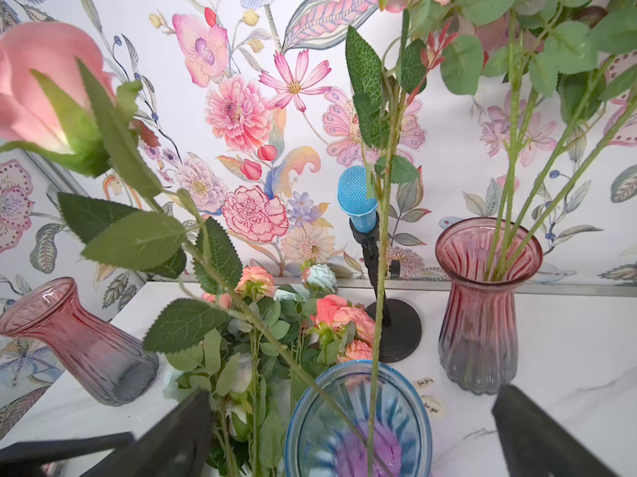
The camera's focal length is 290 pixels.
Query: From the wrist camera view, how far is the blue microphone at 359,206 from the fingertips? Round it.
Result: Estimated at 9 in.
